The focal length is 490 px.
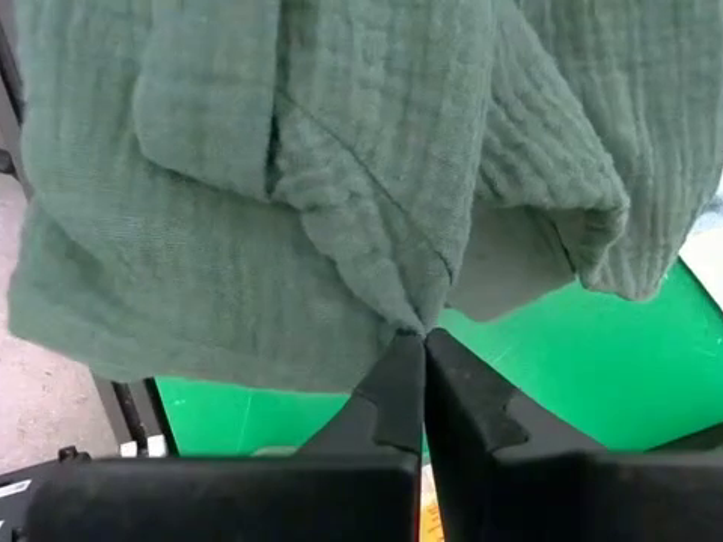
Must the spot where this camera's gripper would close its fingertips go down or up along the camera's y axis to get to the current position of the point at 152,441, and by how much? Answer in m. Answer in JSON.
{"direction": "down", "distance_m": 0.062}

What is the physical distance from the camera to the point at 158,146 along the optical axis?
11.5 centimetres

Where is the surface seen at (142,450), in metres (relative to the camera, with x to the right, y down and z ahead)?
(-0.103, 0.084, 0.231)

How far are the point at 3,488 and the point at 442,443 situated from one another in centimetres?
40.0

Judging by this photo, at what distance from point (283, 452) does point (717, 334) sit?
0.276 meters

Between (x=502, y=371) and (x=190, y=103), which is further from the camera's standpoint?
(x=502, y=371)

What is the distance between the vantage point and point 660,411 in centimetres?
30.6

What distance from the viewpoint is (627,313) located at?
0.920 ft

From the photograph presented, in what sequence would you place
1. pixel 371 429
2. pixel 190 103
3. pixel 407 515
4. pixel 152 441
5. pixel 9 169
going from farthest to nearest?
1. pixel 9 169
2. pixel 152 441
3. pixel 190 103
4. pixel 371 429
5. pixel 407 515

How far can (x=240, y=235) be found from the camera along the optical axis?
126 mm

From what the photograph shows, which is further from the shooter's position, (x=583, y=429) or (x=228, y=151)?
(x=583, y=429)

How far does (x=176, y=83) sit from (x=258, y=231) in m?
0.038

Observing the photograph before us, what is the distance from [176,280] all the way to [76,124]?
0.143 feet

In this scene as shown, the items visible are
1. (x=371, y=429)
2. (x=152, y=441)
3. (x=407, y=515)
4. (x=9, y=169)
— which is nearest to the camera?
(x=407, y=515)

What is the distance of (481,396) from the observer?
0.231ft

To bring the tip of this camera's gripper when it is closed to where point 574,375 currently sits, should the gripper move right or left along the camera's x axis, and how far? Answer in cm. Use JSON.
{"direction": "right", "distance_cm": 11.2}

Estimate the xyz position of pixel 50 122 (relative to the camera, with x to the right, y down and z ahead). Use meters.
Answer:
(-0.074, -0.035, 0.118)

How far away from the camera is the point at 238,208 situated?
0.407 ft

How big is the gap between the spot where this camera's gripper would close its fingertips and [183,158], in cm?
7.2

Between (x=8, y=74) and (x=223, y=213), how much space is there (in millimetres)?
133

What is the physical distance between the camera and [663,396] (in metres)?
0.304

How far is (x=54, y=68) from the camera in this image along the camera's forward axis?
115 mm

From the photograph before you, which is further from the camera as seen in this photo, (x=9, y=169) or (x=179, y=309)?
(x=9, y=169)

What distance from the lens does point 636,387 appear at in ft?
0.973

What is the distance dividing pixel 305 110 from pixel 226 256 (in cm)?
4.2

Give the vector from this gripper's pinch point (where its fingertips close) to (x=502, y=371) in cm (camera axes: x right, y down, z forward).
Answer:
(6.5, 3.8, 16.4)

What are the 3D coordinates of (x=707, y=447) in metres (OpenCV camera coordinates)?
(0.227, 0.116, 0.309)
